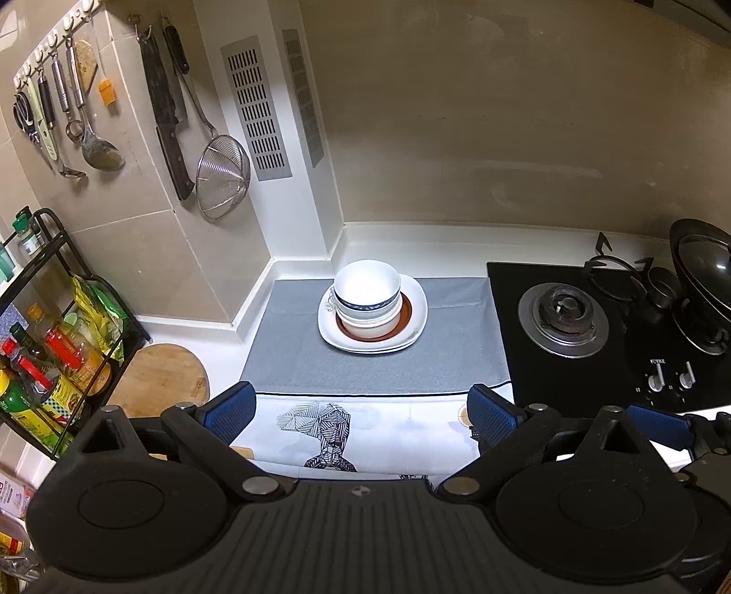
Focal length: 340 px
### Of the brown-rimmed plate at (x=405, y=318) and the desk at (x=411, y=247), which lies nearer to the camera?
The brown-rimmed plate

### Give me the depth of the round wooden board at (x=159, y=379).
64.3 cm

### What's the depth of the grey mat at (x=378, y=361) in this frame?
61.5 cm

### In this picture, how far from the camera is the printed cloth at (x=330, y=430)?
52.3 cm

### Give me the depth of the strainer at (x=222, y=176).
53.1 cm

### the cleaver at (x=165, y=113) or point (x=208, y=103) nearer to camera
The cleaver at (x=165, y=113)

